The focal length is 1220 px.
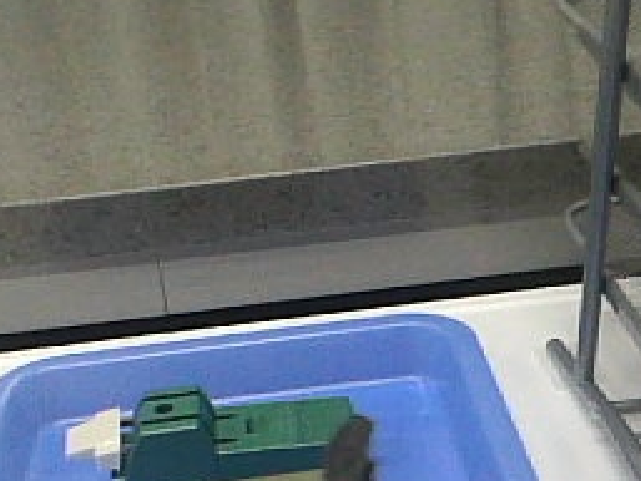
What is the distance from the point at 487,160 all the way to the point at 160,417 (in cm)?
26.3

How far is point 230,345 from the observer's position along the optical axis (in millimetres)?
658

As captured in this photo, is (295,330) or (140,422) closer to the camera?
(140,422)

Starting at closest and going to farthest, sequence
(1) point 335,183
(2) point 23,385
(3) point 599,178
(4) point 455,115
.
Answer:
(3) point 599,178
(2) point 23,385
(1) point 335,183
(4) point 455,115

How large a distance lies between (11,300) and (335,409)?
25.3 cm

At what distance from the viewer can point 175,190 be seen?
0.71 m

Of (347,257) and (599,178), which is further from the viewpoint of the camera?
(347,257)

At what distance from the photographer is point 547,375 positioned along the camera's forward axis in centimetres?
66.0

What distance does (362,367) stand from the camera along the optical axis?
0.66 metres

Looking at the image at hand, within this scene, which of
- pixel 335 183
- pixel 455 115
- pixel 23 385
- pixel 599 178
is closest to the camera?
pixel 599 178

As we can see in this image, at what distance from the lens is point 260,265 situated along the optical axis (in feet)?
2.43

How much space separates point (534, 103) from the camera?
2.588 ft

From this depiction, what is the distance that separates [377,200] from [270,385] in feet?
0.44

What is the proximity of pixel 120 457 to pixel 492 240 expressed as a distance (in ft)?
0.94

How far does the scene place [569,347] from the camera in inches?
26.81

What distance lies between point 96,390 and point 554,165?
29.3cm

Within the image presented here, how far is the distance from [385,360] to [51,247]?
0.21 meters

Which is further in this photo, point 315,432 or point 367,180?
point 367,180

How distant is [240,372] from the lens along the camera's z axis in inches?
25.99

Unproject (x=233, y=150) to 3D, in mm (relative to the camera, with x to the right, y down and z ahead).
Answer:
(-54, -56, 763)

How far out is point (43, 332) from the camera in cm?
75.2

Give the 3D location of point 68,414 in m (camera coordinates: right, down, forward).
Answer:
(-0.136, 0.094, 0.654)

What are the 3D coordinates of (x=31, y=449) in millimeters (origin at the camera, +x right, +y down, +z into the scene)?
(-149, 108, 625)
